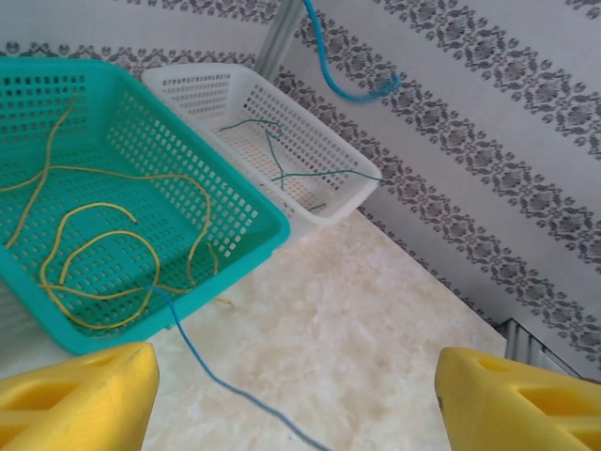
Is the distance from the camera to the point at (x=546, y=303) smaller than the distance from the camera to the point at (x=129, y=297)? No.
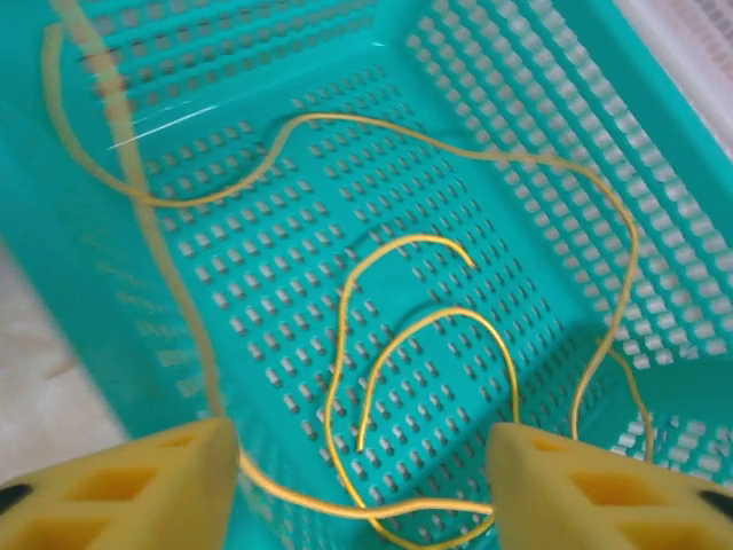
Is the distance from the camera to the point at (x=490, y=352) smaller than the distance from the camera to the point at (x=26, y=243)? No.
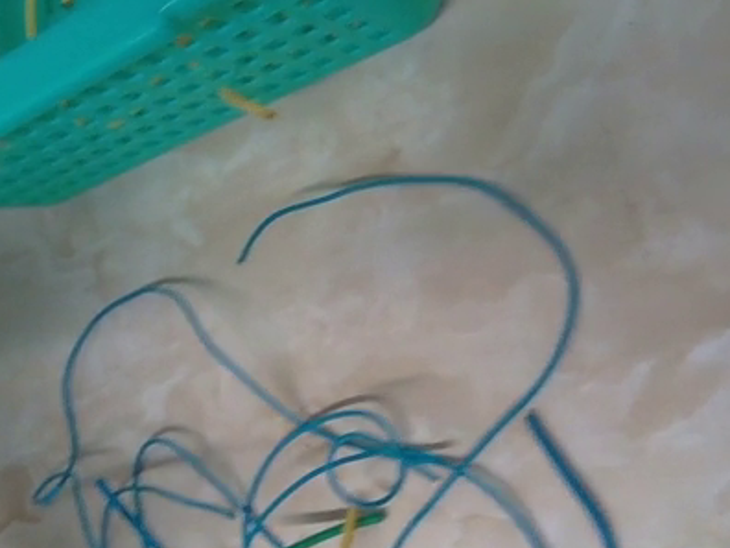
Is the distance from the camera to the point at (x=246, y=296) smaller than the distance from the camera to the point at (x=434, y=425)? No.
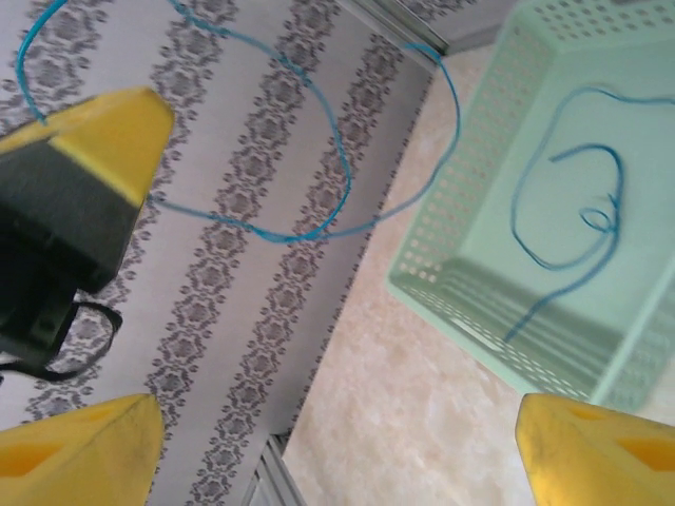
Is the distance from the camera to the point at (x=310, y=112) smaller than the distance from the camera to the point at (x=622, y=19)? No.
